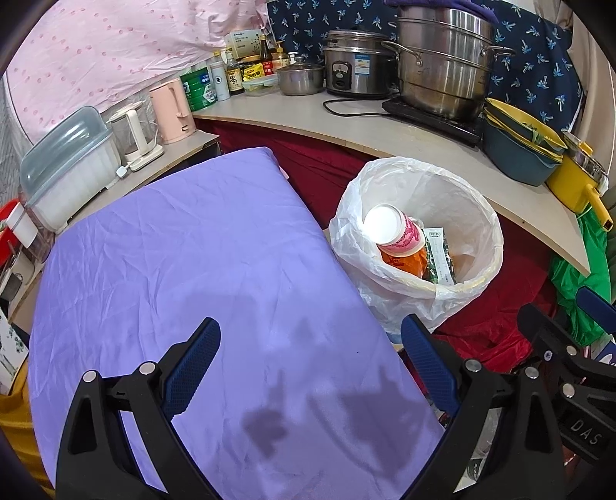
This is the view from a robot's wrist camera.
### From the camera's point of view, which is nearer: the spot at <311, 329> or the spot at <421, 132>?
The spot at <311, 329>.

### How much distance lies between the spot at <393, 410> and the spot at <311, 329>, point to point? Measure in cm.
12.8cm.

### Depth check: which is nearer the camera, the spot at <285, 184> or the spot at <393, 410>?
The spot at <393, 410>.

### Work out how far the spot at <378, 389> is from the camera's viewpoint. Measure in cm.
20.4cm.

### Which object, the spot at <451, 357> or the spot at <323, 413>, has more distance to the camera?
The spot at <323, 413>.

